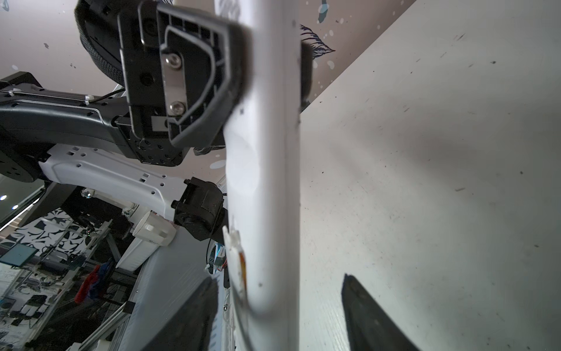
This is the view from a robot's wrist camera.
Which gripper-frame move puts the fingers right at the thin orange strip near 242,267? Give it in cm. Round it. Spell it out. left: one centimetre / up: two centimetres / back: one centimetre
